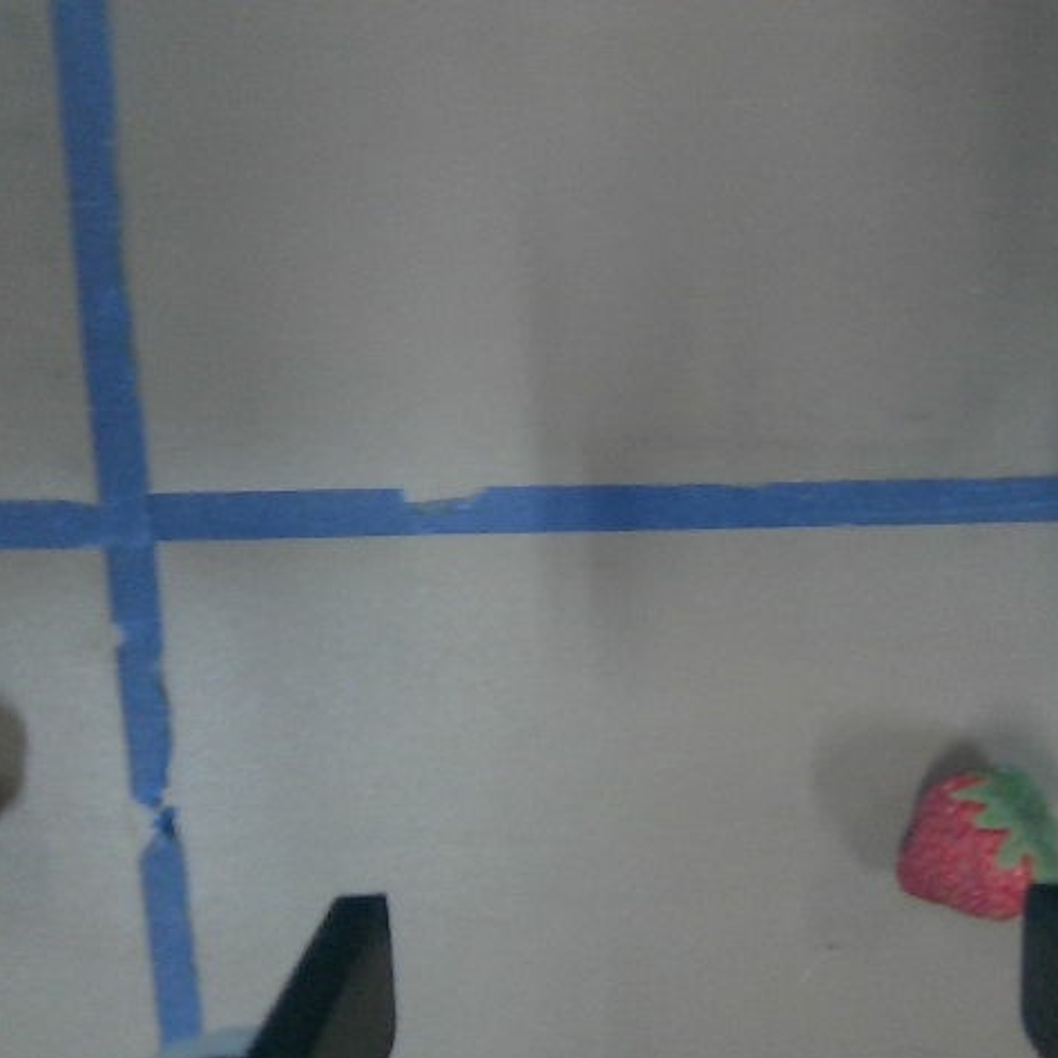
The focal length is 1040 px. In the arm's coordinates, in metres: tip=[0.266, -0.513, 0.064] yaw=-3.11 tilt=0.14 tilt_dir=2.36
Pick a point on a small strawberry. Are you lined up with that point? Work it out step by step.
Small strawberry: at (983, 838)
Spot straight below the gripper: (649, 739)
Error right in the picture ~ 0.067 m
Error up in the picture ~ -0.015 m
Picture right, in the arm's axes = (cos(yaw), sin(yaw)) = (cos(-3.11), sin(-3.11)) = (-1.000, -0.032)
Picture up, in the arm's axes = (-sin(yaw), cos(yaw)) = (0.032, -1.000)
Move = error right * picture right + error up * picture up = 0.067 * (-1.000, -0.032) + (-0.015) * (0.032, -1.000) = (-0.067, 0.013) m
Target = tip + move = (0.266, -0.513) + (-0.067, 0.013) = (0.199, -0.500) m
Distance to move = sqrt((-0.067)**2 + 0.013**2) = 0.068 m
Lined up (within 0.02 m)? 0.068 >= 0.02, so no
